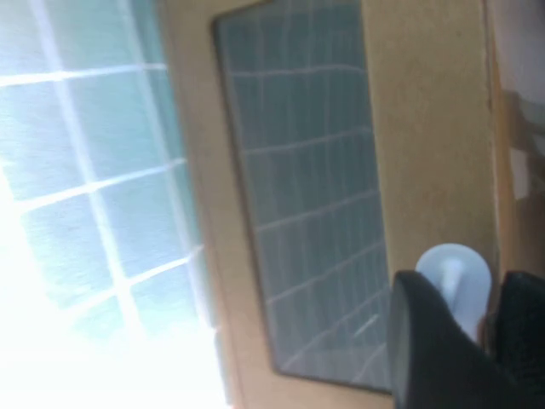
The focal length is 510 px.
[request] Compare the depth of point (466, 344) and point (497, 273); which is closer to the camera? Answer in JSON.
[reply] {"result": "point (466, 344)"}
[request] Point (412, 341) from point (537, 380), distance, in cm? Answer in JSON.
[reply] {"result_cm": 3.5}
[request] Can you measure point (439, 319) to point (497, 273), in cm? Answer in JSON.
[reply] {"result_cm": 3.1}
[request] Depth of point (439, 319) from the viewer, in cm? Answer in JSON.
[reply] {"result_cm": 8.7}
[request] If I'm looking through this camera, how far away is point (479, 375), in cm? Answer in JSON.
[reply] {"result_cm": 6.6}
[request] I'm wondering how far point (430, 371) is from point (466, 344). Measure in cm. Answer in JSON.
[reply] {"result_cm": 1.3}
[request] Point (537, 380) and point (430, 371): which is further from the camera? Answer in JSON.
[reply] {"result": "point (537, 380)"}
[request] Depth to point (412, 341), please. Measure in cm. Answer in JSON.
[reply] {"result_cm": 7.9}
